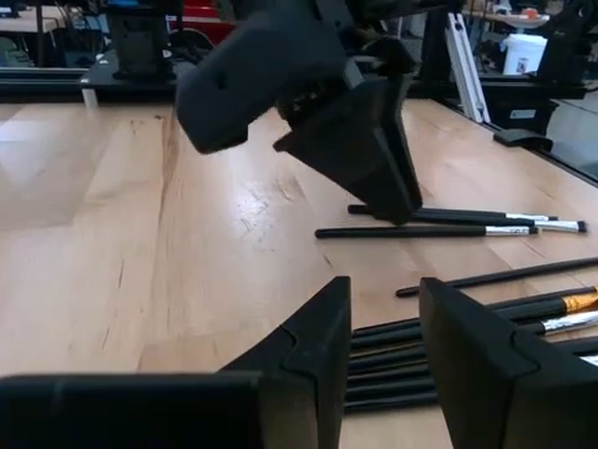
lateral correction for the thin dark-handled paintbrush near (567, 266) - Right
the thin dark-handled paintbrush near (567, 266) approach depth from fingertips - 4.3 inches
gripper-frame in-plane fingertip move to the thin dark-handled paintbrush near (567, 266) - 4.4 inches to the right and 1.7 inches down
